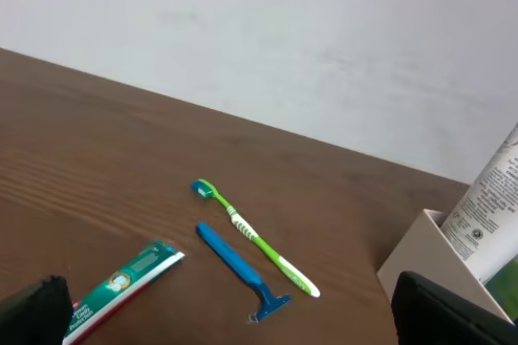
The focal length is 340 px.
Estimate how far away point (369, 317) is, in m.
0.310
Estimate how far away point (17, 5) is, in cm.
57.5
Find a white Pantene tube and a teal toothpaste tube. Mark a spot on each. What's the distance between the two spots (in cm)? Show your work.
White Pantene tube: at (506, 205), depth: about 25.1 cm
Teal toothpaste tube: at (159, 257), depth: about 29.5 cm
Offset in the image plane: about 27.1 cm
Depth offset = 29.5 - 25.1 = 4.4 cm
Straight-line distance = sqrt(offset in the image plane^2 + depth offset^2) = sqrt(27.1^2 + 4.4^2) = 27.5 cm
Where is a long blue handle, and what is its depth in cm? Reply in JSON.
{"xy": [245, 273], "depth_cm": 29.9}
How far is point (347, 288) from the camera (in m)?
0.333
